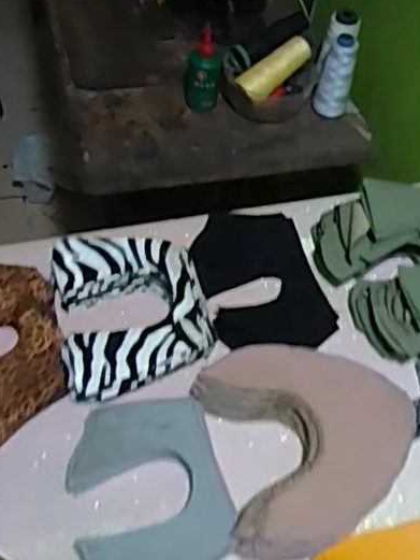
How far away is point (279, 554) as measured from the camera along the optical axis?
1.753ft

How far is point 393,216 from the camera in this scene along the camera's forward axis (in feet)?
2.238

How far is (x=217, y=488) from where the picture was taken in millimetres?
566

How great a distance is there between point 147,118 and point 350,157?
269mm

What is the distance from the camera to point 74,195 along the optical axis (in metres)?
1.611

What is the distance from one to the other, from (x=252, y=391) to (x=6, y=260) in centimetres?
27.9

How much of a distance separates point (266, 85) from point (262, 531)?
1.750 ft

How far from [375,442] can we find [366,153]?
421 millimetres

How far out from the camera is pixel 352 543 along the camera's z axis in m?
0.545

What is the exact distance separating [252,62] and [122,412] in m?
0.476

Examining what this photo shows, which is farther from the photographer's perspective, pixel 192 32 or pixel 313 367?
pixel 192 32

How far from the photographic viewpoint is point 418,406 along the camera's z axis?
618mm

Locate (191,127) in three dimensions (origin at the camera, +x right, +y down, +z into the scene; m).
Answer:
(-0.022, -0.193, 0.837)

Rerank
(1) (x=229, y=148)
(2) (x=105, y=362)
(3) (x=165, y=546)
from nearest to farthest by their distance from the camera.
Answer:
(3) (x=165, y=546), (2) (x=105, y=362), (1) (x=229, y=148)

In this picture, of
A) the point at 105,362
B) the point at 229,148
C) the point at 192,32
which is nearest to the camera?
the point at 105,362

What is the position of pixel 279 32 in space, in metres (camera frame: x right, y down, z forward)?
(0.091, -0.323, 0.850)

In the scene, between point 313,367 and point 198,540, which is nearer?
point 198,540

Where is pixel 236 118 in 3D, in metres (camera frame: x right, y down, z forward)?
(0.036, -0.210, 0.857)

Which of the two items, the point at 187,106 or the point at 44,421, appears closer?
the point at 44,421

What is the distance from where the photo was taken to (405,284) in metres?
0.630

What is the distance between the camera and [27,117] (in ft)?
5.962

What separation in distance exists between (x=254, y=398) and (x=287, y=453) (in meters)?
0.060

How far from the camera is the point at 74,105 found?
86.2 centimetres
